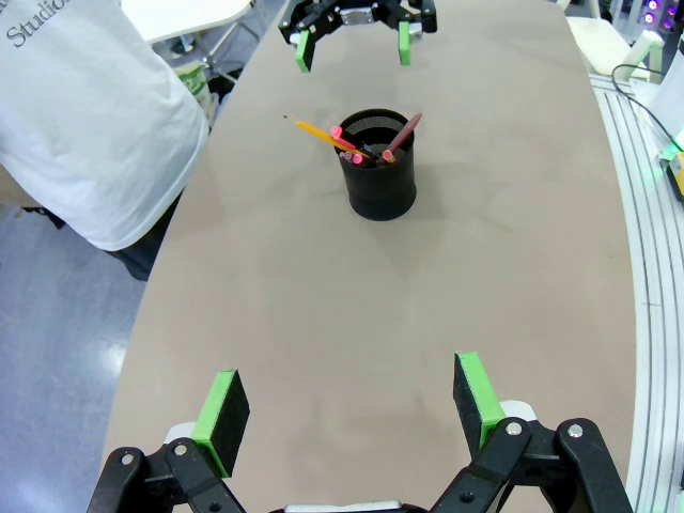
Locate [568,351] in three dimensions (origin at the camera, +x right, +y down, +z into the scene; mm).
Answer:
(233, 89, 352)

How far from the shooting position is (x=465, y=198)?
0.445 meters

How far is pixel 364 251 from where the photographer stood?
0.440m

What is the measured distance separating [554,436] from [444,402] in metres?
0.285

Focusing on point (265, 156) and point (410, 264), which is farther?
point (265, 156)

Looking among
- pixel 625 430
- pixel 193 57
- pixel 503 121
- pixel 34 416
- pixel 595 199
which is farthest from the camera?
pixel 193 57

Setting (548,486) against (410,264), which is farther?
(410,264)

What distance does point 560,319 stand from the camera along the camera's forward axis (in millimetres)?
367

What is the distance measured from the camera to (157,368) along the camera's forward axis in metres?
0.425

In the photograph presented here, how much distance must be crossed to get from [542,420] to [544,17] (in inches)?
28.03

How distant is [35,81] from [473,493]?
0.584m

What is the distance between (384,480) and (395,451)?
0.032m

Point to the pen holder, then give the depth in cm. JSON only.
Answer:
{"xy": [378, 169], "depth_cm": 36.4}

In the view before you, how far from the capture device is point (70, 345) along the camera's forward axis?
1.585 meters

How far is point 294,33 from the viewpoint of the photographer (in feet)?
1.070

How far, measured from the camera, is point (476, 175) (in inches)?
17.92

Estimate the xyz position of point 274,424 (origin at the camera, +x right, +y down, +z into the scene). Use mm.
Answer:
(-73, 166, 377)

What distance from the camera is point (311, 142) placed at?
1.713 ft
